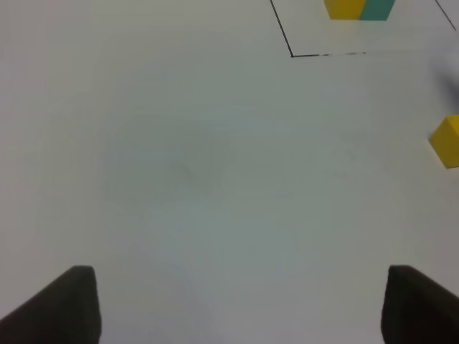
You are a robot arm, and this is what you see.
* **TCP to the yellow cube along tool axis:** 12 inches.
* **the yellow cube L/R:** Right.
